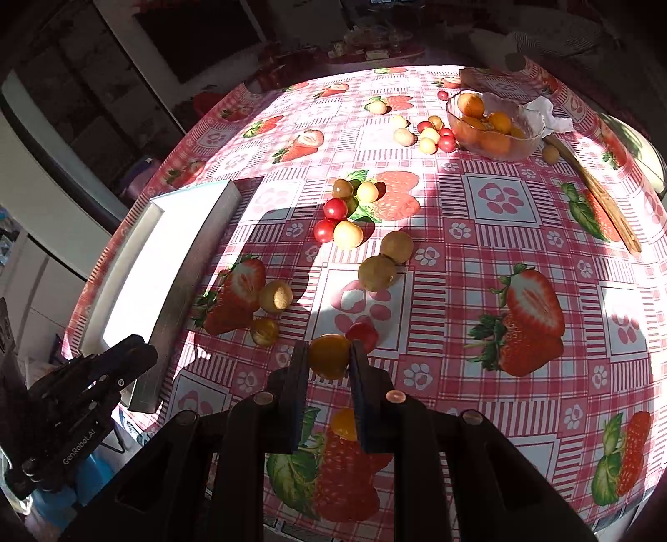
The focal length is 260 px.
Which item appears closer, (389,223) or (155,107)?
(389,223)

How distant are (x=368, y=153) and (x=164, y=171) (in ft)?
1.274

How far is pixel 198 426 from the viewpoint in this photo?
62mm

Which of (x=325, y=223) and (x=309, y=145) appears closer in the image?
(x=325, y=223)

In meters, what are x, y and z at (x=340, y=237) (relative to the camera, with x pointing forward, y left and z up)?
(0.204, -0.011, 0.038)

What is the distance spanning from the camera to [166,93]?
1.419 meters

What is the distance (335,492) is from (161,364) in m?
0.197

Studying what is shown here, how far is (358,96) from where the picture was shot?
0.387m

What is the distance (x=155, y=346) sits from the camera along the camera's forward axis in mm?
202

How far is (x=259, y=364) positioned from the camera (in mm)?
191

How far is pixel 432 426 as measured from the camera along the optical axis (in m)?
0.061

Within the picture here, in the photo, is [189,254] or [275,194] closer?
[189,254]

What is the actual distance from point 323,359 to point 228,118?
0.639 m

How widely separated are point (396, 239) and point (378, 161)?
13.7 centimetres

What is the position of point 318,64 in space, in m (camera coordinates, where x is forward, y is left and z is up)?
(2.534, 0.115, 2.986)

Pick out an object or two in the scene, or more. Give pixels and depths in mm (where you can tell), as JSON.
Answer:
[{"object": "strawberry tablecloth", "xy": [480, 259], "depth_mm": 175}, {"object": "glass bowl", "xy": [492, 125]}, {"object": "orange fruit", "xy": [328, 355], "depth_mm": 113}]

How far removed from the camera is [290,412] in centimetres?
7.5

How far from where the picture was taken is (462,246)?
18.5cm
